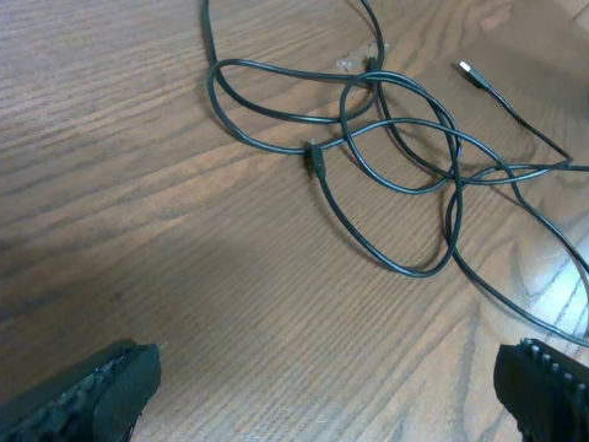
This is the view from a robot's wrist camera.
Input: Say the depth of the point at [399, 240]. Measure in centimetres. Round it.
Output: Roughly 30 centimetres from the viewpoint.
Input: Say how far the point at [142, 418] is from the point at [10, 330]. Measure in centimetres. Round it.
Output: Just about 7 centimetres.
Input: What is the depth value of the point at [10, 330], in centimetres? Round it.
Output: It's 20 centimetres away.
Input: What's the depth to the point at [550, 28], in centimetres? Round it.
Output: Depth: 59 centimetres.
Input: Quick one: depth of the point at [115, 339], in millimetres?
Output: Its depth is about 210 millimetres.
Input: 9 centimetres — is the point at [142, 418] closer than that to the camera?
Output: No
